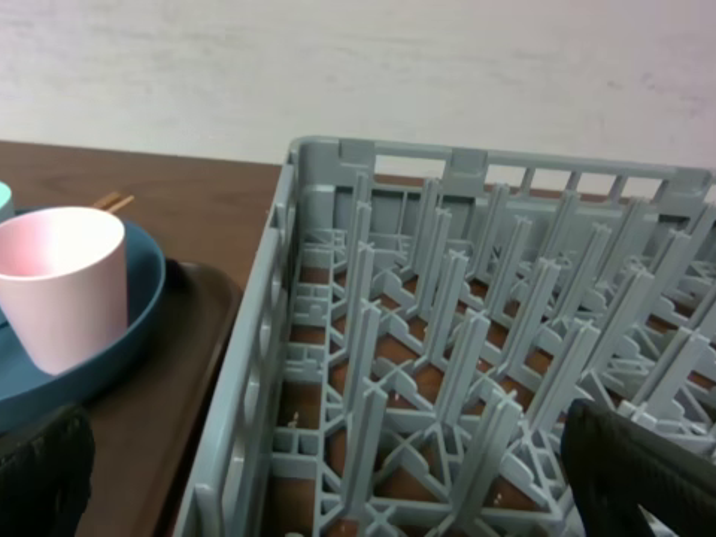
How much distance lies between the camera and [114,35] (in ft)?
1.689

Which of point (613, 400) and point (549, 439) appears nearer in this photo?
point (549, 439)

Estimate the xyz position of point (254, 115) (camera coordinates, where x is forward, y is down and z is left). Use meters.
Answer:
(0.567, -0.182, 0.124)

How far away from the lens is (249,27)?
1.686ft

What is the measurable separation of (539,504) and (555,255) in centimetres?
20.9

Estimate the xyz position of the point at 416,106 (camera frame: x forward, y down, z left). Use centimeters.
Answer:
(56.3, -18.6, -6.6)

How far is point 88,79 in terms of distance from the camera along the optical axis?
54.1cm

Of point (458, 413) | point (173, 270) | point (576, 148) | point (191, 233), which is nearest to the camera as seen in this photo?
point (458, 413)

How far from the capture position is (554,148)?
1.938ft

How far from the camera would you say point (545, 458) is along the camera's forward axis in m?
0.266

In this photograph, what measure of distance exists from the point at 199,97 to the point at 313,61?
0.467 feet

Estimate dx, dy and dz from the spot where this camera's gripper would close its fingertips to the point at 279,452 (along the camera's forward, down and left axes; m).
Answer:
(0.160, 0.063, 0.033)

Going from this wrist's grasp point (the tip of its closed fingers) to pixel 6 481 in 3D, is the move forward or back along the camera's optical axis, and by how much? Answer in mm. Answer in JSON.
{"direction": "back", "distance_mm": 28}

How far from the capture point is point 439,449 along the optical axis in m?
0.261

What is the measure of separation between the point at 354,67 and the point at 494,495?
17.72 inches

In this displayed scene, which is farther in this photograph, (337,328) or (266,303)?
(337,328)

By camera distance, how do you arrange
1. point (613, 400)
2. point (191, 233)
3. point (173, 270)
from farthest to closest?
1. point (191, 233)
2. point (173, 270)
3. point (613, 400)

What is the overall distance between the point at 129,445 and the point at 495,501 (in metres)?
0.195

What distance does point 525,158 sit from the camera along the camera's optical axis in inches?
16.11

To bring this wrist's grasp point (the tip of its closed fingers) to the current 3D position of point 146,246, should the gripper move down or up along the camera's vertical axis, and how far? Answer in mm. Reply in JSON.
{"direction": "up", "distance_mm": 50}

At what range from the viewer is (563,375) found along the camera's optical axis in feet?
0.834

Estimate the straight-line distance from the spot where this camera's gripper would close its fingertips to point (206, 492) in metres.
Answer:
0.065

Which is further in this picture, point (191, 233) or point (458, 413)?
point (191, 233)

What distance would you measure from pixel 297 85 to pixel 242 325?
0.423m

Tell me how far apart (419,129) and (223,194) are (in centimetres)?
24.2

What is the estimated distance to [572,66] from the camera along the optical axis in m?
0.540

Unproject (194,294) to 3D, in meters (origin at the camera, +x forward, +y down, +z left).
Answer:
(0.361, 0.020, 0.125)
